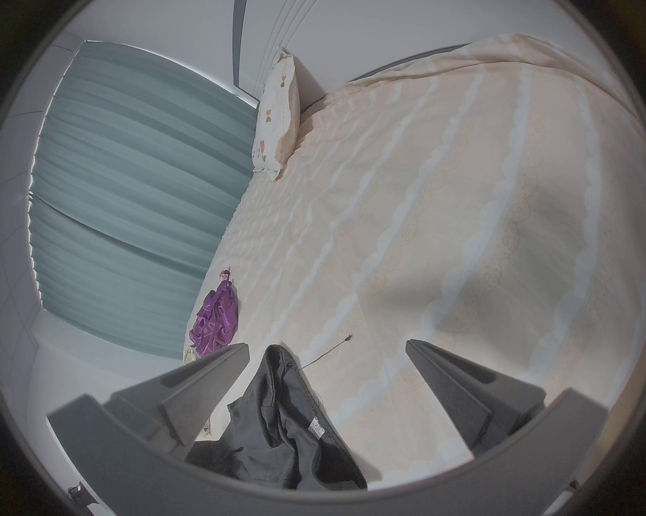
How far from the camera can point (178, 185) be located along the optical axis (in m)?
1.113

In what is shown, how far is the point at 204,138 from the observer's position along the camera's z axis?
104.0cm

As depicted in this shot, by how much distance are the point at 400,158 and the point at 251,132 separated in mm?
1537

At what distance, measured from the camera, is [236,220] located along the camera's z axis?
2.926ft

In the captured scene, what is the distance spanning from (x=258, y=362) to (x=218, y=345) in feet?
0.690

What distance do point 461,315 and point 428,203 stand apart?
10.0 centimetres

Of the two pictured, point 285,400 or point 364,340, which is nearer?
point 364,340

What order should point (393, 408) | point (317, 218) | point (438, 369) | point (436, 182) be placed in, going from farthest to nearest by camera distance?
point (317, 218) → point (436, 182) → point (393, 408) → point (438, 369)

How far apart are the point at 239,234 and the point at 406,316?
2.318 feet

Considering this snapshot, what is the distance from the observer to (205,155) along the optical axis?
1108 mm

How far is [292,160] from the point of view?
48.4cm

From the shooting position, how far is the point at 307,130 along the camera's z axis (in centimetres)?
50.8

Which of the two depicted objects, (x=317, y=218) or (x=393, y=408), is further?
(x=317, y=218)

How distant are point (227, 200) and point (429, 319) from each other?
5.436 feet

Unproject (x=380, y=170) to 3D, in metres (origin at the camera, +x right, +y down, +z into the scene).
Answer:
(0.074, -0.113, 0.202)

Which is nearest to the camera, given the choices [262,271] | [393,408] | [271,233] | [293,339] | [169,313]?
[393,408]

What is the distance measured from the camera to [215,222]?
1414 mm

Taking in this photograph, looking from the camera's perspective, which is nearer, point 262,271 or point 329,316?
point 329,316

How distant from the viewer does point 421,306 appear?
11.9cm

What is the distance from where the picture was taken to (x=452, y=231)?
0.117 metres

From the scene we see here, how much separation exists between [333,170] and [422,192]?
183 mm

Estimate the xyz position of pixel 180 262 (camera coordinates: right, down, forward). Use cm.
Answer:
(-138.9, 4.1, 141.4)

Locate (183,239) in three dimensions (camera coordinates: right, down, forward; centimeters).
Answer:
(-127.7, -17.1, 133.6)
